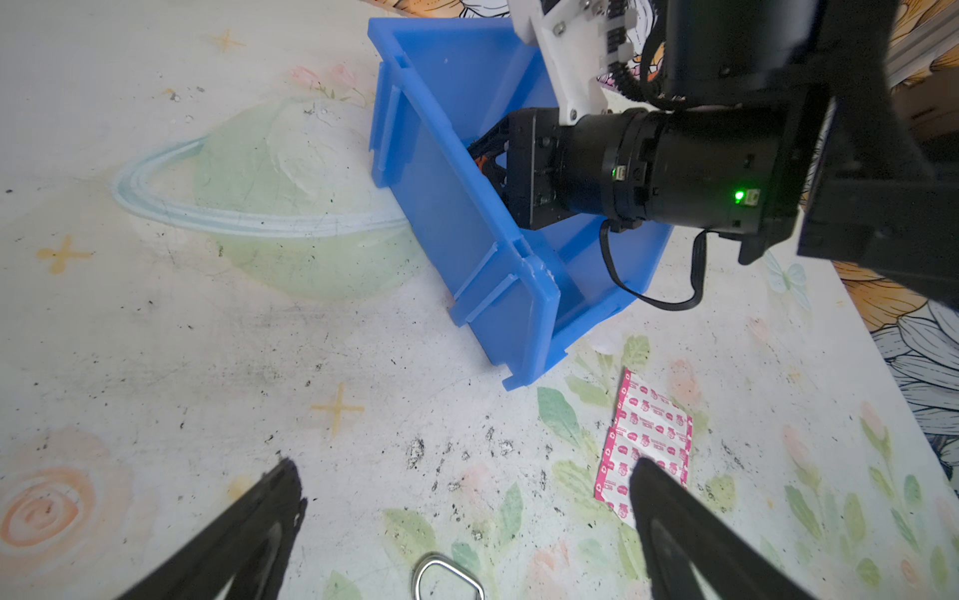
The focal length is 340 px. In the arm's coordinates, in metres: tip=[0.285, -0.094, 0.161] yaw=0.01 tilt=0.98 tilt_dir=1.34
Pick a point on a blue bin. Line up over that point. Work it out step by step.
Blue bin: at (534, 290)
Spot straight below the gripper: (386, 479)
Offset right in the picture ≈ 0.054 m
Offset up in the picture ≈ 0.085 m
Picture right, in the arm's axes = (cos(yaw), sin(yaw)) = (cos(0.01), sin(0.01)) = (1.000, 0.010)
Picture up, in the arm's axes = (-sin(yaw), cos(yaw)) = (-0.010, 1.000)
Move = offset right × picture right + offset up × picture up = 0.054 × (1.000, 0.010) + 0.085 × (-0.010, 1.000) = (0.053, 0.086) m
Target = tip + move = (0.285, -0.094) + (0.053, 0.086) = (0.338, -0.008) m
Distance to move = √(0.053² + 0.086²) = 0.101 m
Lined up already (within 0.02 m)? 0.101 ≥ 0.02, so no
